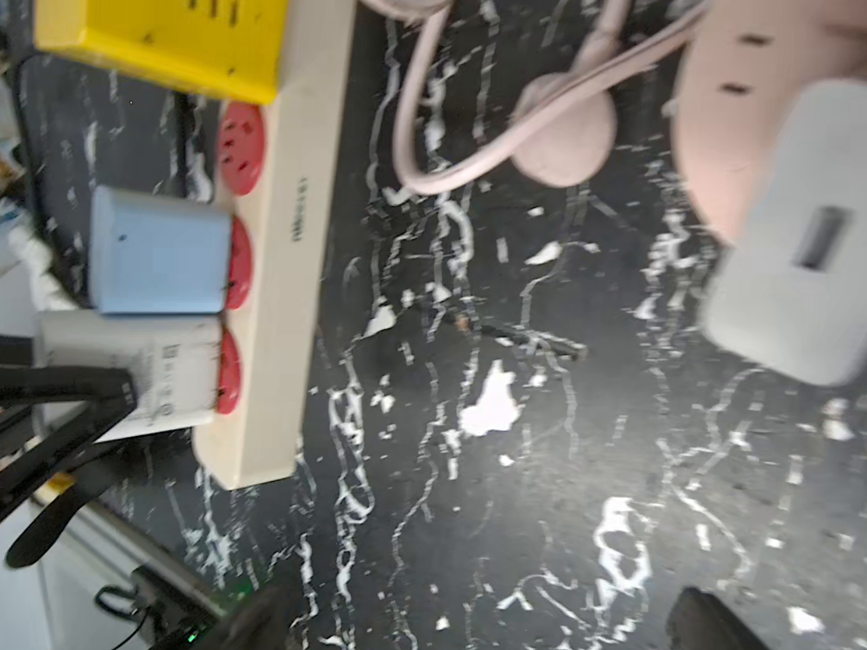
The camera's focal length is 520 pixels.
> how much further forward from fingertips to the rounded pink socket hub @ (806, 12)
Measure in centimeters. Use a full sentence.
The axial distance from the jaws to the rounded pink socket hub @ (806, 12) is 10.5 centimeters.
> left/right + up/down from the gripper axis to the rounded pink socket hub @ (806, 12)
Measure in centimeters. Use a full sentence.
To center the rounded pink socket hub @ (806, 12) on the tool axis, the gripper moves 9.0 centimeters right and 9.5 centimeters up.
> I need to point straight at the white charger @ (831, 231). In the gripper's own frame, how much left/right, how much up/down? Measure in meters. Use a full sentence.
To center the white charger @ (831, 231) on the tool axis, the gripper moves 0.069 meters right and 0.056 meters up.
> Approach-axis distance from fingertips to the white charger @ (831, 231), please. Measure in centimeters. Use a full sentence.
Along where the gripper points, the separation between its tips and the white charger @ (831, 231) is 3.9 centimeters.
